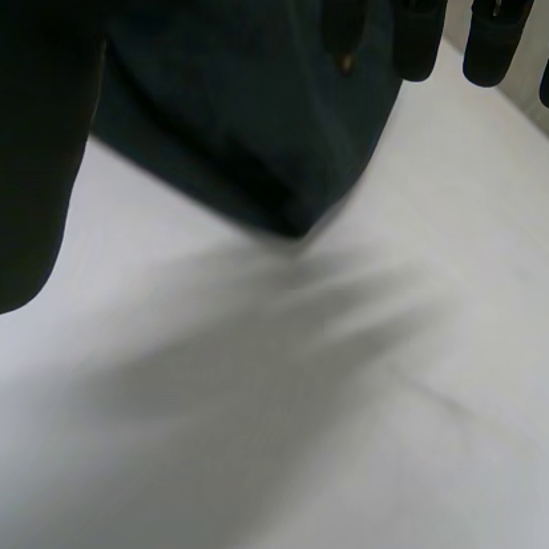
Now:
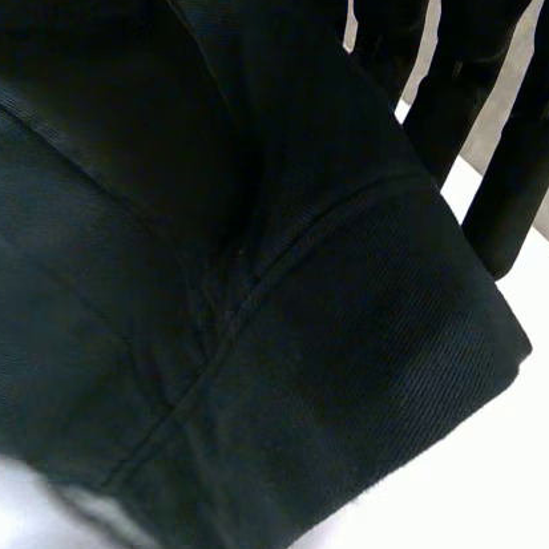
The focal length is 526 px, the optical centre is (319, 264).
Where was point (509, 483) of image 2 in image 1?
out of view
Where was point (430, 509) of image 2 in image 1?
out of view
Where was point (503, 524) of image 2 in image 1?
out of view
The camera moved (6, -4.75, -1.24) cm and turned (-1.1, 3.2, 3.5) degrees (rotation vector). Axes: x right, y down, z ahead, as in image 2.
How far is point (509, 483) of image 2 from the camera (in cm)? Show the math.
Match in image 1: out of view, so can't triangulate
Depth: about 33.1 cm
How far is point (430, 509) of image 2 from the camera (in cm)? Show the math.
Match in image 1: out of view, so can't triangulate
Depth: about 28.9 cm
